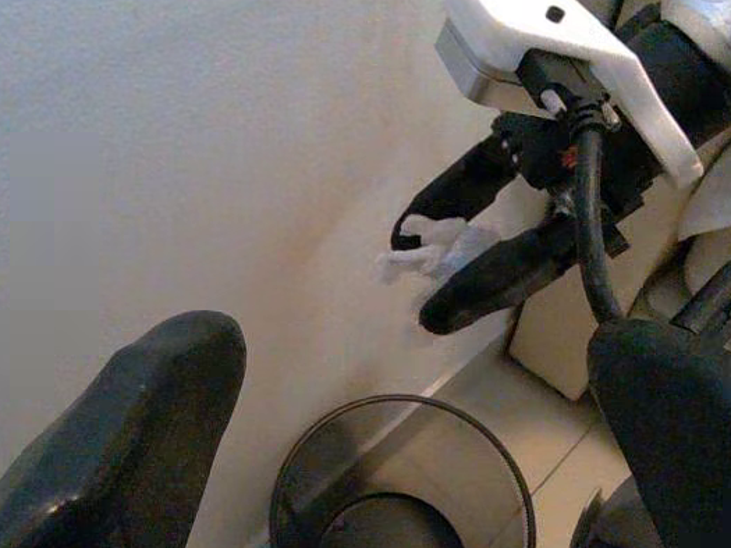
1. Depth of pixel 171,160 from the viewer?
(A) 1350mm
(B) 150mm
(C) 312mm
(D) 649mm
C
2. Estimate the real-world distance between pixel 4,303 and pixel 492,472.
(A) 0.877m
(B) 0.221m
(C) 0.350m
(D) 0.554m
D
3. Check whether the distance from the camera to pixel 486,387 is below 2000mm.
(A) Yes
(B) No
A
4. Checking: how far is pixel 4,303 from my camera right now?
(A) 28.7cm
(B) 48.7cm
A
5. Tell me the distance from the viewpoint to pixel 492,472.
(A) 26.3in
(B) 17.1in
A
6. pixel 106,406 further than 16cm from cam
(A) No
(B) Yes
A
